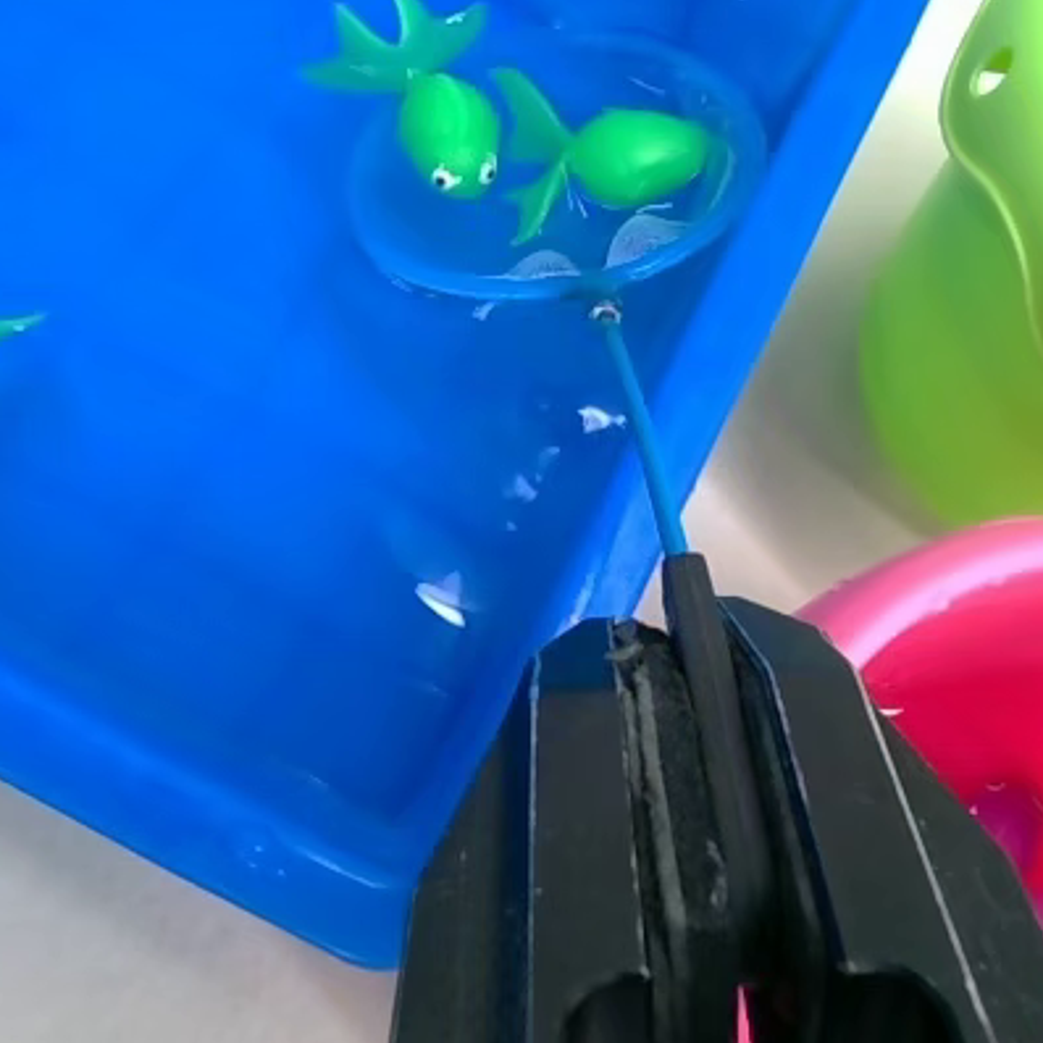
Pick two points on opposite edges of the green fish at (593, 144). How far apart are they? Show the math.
True span ≈ 3.7 cm
Endpoints: (511, 156), (699, 130)
Apparent span = √((699 - 511)² + (156 - 130)²) = 190 px
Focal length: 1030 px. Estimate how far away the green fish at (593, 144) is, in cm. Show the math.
Depth = focal length · true span / apparent span = 1030 · 3.7 / 190 = 20.1 cm
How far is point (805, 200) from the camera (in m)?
0.154
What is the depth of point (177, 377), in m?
0.185
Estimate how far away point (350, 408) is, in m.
0.188
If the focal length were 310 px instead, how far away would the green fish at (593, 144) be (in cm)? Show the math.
Depth = focal length · true span / apparent span = 310 · 3.7 / 190 = 6.0 cm
